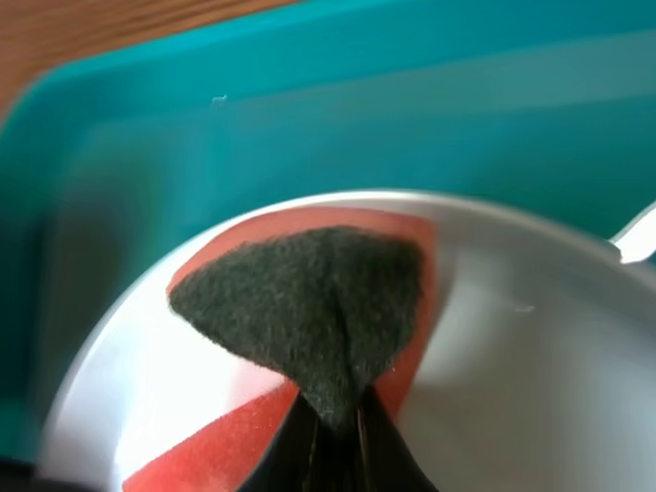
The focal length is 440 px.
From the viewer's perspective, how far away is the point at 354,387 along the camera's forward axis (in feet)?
0.28

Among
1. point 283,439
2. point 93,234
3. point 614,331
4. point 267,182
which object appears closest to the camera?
point 283,439

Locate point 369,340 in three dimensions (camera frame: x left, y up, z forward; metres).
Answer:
(-0.008, -0.019, 0.088)

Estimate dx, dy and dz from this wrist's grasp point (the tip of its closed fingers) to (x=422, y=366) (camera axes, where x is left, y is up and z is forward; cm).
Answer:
(-2.2, 0.5, 1.3)

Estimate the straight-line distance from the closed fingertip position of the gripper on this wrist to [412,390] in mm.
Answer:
24

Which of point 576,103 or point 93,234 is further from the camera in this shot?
point 93,234

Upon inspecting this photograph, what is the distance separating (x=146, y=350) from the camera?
0.13 m

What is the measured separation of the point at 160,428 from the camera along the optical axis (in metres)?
0.13

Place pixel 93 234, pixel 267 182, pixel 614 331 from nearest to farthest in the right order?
pixel 614 331 < pixel 267 182 < pixel 93 234

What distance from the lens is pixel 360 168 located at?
118mm

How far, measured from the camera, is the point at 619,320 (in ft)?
0.30

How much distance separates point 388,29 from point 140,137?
9.4 centimetres

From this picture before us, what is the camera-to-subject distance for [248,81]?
0.13 m

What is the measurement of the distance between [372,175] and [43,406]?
0.482 ft

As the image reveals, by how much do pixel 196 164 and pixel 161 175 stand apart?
0.01 meters

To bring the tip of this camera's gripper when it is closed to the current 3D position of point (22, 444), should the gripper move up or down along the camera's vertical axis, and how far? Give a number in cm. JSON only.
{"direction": "down", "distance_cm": 3.9}

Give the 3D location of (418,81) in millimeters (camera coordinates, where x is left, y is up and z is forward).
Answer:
(-23, 42, 113)

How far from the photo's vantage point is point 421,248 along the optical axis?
102mm

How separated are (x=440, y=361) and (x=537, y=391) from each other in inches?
0.87

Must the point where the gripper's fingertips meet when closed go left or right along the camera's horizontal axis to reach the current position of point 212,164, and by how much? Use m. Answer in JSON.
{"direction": "left", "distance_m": 0.038}

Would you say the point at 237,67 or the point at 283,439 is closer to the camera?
the point at 283,439

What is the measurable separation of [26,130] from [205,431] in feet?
0.42

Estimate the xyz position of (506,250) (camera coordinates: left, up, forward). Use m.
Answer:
(-0.041, -0.001, 0.101)

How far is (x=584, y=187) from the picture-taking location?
94 mm

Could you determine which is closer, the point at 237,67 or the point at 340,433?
the point at 340,433

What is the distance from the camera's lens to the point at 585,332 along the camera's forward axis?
0.10 m

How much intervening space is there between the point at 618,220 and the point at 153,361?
0.12 m
